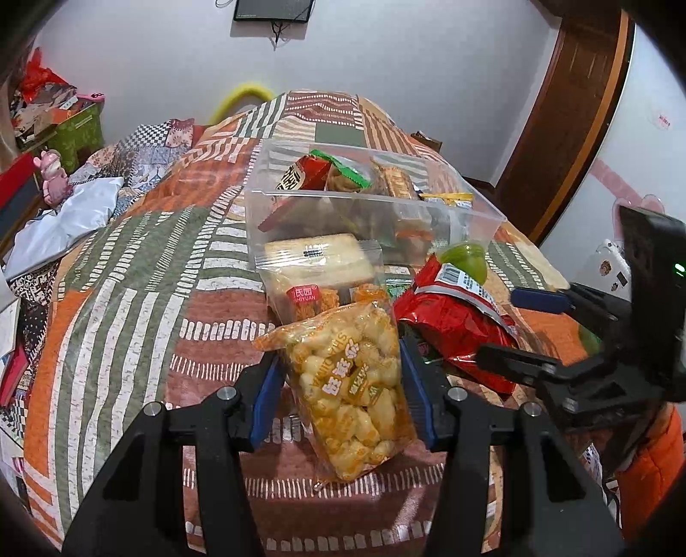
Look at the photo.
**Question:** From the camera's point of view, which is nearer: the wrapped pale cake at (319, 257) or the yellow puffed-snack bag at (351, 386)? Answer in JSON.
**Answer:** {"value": "yellow puffed-snack bag"}

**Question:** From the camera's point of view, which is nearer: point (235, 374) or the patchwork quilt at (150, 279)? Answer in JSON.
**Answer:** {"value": "point (235, 374)"}

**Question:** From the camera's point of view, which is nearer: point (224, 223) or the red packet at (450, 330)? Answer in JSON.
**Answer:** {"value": "red packet at (450, 330)"}

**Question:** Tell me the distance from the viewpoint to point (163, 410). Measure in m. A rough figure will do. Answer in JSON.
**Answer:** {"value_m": 0.06}

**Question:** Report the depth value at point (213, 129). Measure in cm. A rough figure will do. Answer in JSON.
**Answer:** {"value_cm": 68}

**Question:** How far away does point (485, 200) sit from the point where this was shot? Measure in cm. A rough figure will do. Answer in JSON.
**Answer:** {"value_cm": 27}

